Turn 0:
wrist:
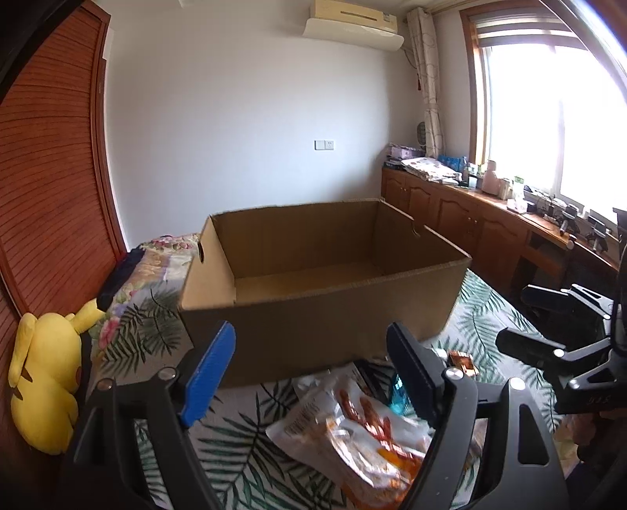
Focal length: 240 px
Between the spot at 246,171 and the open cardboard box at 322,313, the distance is 189 centimetres.
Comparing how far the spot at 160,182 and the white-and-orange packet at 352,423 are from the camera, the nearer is the white-and-orange packet at 352,423.
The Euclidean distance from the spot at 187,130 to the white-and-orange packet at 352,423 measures 206 centimetres.
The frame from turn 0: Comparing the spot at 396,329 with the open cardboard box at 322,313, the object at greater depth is the open cardboard box at 322,313.
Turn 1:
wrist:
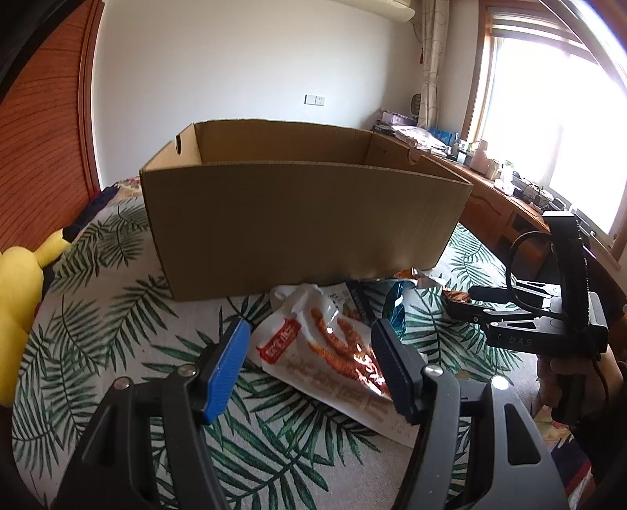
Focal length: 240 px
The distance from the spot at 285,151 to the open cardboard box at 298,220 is 23 centimetres.
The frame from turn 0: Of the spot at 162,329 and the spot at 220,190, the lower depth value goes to the spot at 162,329.
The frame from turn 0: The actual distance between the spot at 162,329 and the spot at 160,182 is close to 187 centimetres.
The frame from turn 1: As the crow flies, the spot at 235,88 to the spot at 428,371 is 202 centimetres.
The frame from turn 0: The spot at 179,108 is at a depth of 141 centimetres.
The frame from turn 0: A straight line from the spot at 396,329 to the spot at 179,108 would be 210 centimetres long.
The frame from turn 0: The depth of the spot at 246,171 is 183 centimetres.
